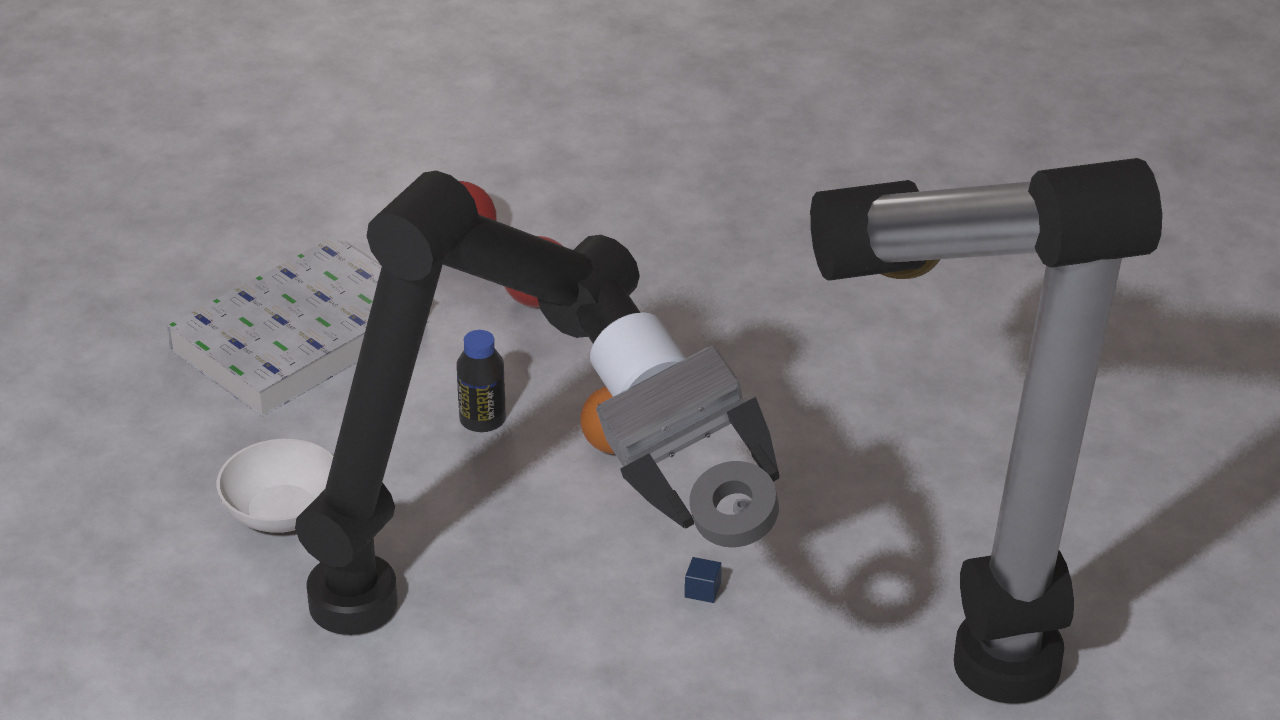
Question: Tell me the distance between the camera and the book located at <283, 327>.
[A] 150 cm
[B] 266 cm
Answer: B

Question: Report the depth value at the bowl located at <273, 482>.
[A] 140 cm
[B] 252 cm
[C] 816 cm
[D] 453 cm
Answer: B

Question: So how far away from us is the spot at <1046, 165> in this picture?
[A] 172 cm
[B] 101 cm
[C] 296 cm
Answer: C

